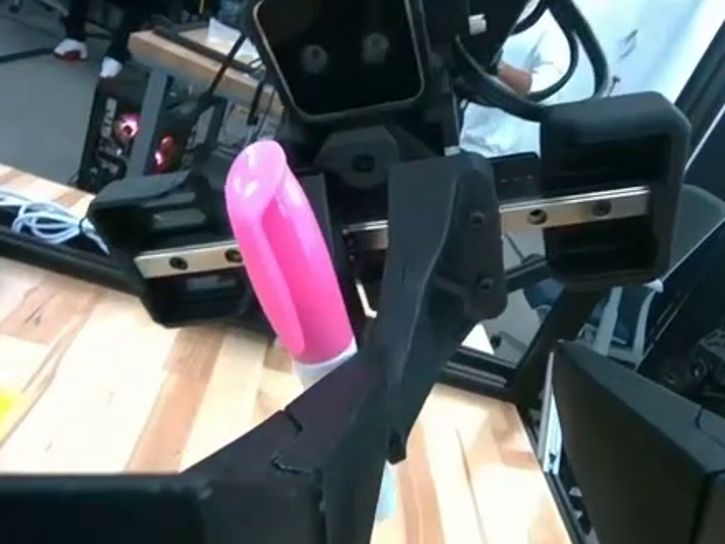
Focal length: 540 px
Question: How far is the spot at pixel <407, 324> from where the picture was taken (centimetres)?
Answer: approx. 12.5 cm

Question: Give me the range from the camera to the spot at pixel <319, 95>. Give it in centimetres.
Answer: approx. 17.0 cm

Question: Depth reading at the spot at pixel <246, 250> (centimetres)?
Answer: approx. 8.6 cm

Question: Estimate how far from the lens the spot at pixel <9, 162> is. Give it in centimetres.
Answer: approx. 246.6 cm

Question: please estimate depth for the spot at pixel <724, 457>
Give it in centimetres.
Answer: approx. 5.7 cm

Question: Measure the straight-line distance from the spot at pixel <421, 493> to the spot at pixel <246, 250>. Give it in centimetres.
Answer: approx. 44.6 cm

